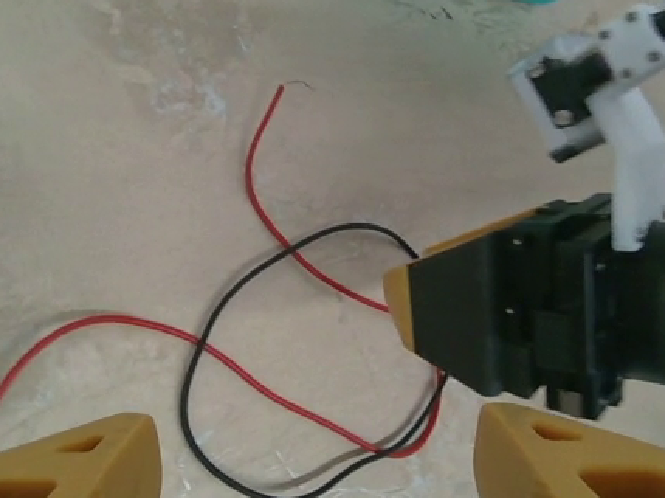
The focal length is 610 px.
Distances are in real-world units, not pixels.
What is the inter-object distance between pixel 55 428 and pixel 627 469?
8.72 inches

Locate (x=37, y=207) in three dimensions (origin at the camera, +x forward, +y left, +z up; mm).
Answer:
(252, 126, 18)

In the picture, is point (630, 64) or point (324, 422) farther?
point (324, 422)

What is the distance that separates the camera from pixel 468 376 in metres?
0.227

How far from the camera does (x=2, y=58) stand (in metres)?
0.257

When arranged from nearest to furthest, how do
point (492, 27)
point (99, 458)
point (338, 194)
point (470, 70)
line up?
point (99, 458)
point (338, 194)
point (470, 70)
point (492, 27)

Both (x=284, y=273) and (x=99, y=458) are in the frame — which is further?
(x=284, y=273)

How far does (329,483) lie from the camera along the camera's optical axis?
294 mm

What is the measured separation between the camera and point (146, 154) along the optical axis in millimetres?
284

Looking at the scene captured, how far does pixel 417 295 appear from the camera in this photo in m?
0.236

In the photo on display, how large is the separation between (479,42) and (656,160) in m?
0.280

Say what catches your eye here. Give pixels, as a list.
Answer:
- red cable (234, 366)

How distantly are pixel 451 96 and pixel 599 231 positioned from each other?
236mm

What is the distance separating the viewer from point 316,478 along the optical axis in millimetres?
293

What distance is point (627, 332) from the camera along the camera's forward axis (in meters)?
0.204

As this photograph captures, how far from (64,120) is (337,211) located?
0.149m

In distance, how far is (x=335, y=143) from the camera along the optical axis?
350mm

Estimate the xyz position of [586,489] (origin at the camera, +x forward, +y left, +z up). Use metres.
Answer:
(0.068, -0.028, -0.026)
